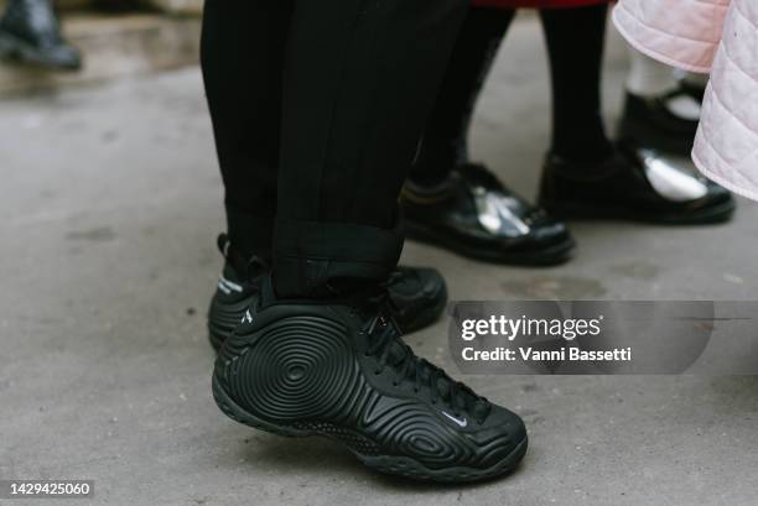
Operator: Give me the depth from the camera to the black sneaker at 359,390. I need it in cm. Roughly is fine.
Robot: approximately 148 cm
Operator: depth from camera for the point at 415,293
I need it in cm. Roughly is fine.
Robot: approximately 179 cm
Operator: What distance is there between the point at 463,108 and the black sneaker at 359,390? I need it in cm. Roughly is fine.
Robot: approximately 61 cm
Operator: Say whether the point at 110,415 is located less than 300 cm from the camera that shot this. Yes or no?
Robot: yes
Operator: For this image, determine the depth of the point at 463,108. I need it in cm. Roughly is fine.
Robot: approximately 199 cm
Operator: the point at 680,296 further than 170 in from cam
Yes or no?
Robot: no
